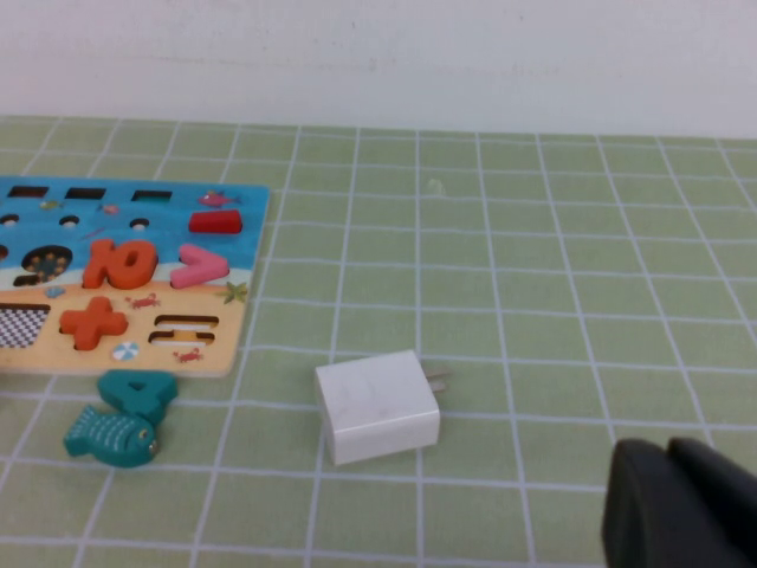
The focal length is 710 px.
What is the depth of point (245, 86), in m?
0.554
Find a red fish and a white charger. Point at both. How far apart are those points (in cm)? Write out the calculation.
Red fish: at (214, 198), depth ~ 48.8 cm
White charger: at (380, 408), depth ~ 34.7 cm
Offset across the image ~ 16.4 cm
Depth offset = 48.8 - 34.7 = 14.1 cm
Total distance = sqrt(offset across the image**2 + depth offset**2) = sqrt(16.4**2 + 14.1**2) = 21.6 cm
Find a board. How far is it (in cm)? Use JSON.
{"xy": [124, 275], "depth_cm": 41.7}
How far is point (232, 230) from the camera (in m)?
0.461
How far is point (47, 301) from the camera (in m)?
0.410
